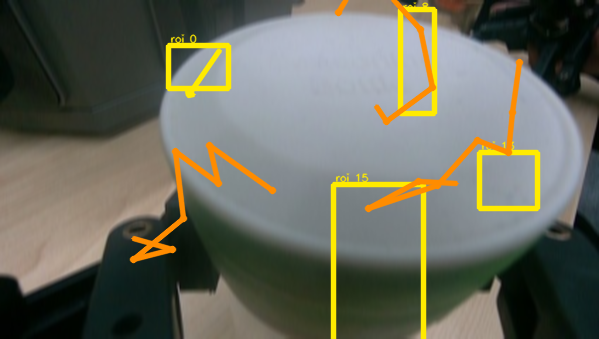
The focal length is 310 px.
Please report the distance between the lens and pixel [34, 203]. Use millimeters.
192 millimetres
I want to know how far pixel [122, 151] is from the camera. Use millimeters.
224 millimetres
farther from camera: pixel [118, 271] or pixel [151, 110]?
Pixel [151, 110]
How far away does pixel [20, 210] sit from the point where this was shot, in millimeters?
189 millimetres
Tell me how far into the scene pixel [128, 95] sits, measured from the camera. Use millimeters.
237 millimetres
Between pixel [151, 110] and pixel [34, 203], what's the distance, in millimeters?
105 millimetres
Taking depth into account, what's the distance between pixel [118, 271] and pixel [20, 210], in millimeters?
186 millimetres
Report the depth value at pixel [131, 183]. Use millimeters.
209 millimetres
